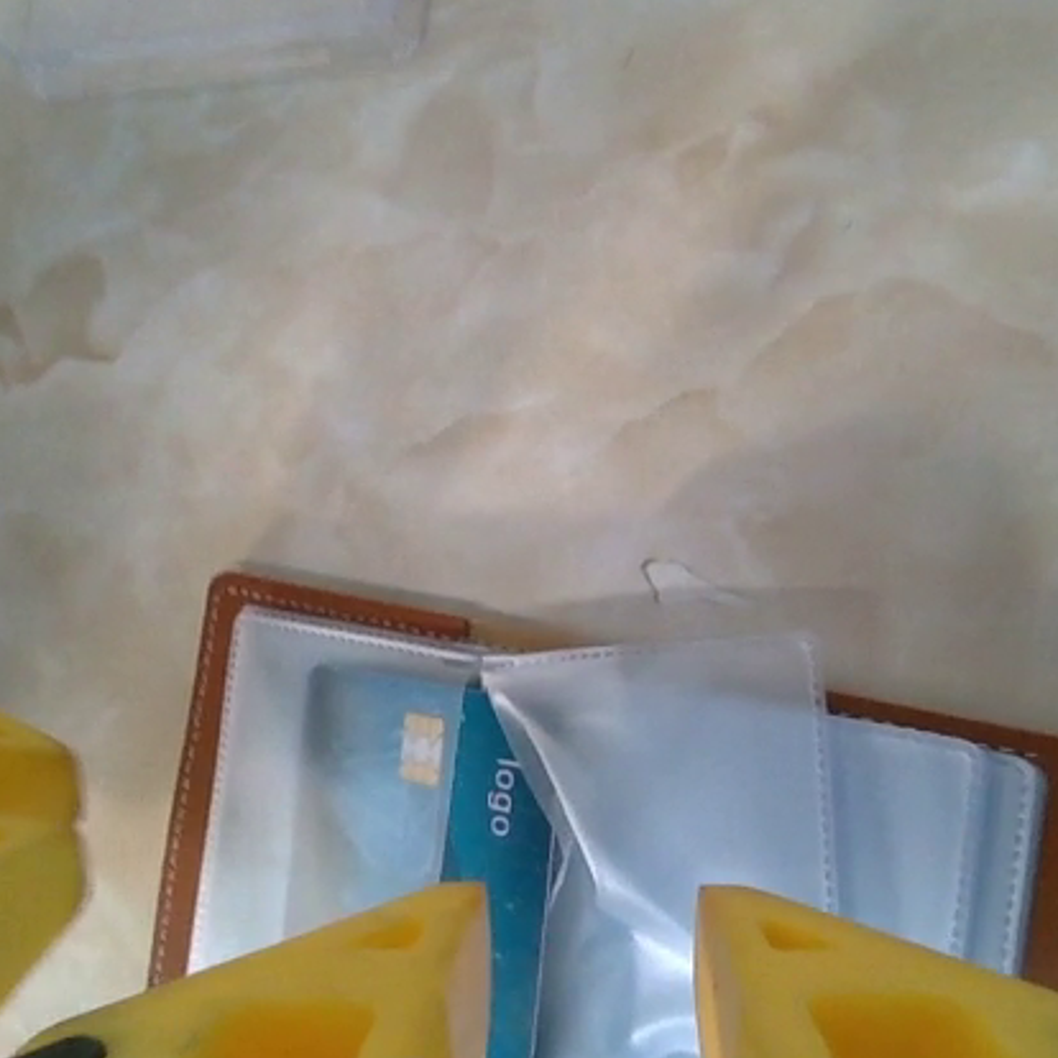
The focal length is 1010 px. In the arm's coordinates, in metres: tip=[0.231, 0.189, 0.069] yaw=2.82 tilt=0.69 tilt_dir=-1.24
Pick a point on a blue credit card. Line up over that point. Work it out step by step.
Blue credit card: pixel (499, 839)
Going straight down, the gripper lands at: (756, 837)
Gap right in the image ≈ -0.039 m
Gap up in the image ≈ -0.003 m
Image right, in the arm's axes = (cos(yaw), sin(yaw)) = (cos(2.82), sin(2.82)) = (-0.949, 0.316)
Image up, in the arm's axes = (-sin(yaw), cos(yaw)) = (-0.316, -0.949)
Move = gap right × image right + gap up × image up = -0.039 × (-0.949, 0.316) + (-0.003) × (-0.316, -0.949) = (0.038, -0.009) m
Goal = tip + move = (0.231, 0.189) + (0.038, -0.009) = (0.269, 0.180) m
Length of the move = √(0.038² + (-0.009)²) = 0.039 m
Lined up before moving (within 0.02 m)? 0.039 ≥ 0.02, so no
